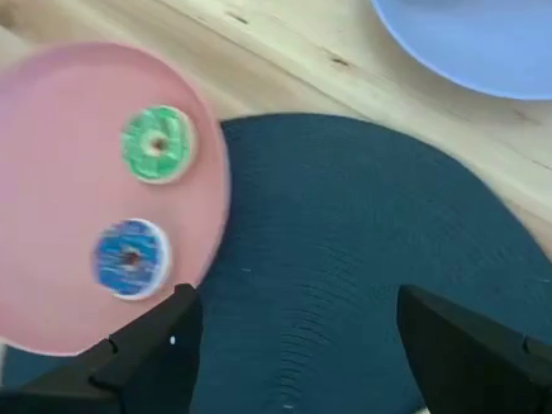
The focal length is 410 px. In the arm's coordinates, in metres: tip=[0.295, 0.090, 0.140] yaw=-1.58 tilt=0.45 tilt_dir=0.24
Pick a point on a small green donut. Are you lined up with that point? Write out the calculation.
Small green donut: at (157, 137)
Spot straight below the gripper: (305, 278)
Error right in the picture ≈ -0.092 m
Error up in the picture ≈ 0.087 m
Picture right, in the arm's axes = (cos(yaw), sin(yaw)) = (cos(-1.58), sin(-1.58)) = (-0.009, -1.000)
Picture up, in the arm's axes = (-sin(yaw), cos(yaw)) = (1.000, -0.009)
Move = error right · picture right + error up · picture up = -0.092 · (-0.009, -1.000) + 0.087 · (1.000, -0.009) = (0.088, 0.091) m
New position = tip + move = (0.295, 0.090) + (0.088, 0.091) = (0.383, 0.181) m
Distance to move = √(0.088² + 0.091²) = 0.127 m
Lined up (within 0.02 m)? 0.127 ≥ 0.02, so no
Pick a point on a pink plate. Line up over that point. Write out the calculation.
Pink plate: at (37, 185)
Spot straight below the gripper: (305, 278)
Error right in the picture ≈ -0.183 m
Error up in the picture ≈ 0.061 m
Picture right, in the arm's axes = (cos(yaw), sin(yaw)) = (cos(-1.58), sin(-1.58)) = (-0.009, -1.000)
Picture up, in the arm's axes = (-sin(yaw), cos(yaw)) = (1.000, -0.009)
Move = error right · picture right + error up · picture up = -0.183 · (-0.009, -1.000) + 0.061 · (1.000, -0.009) = (0.063, 0.182) m
New position = tip + move = (0.295, 0.090) + (0.063, 0.182) = (0.358, 0.272) m
Distance to move = √(0.063² + 0.182²) = 0.193 m
Already lined up (within 0.02 m)? 0.193 ≥ 0.02, so no
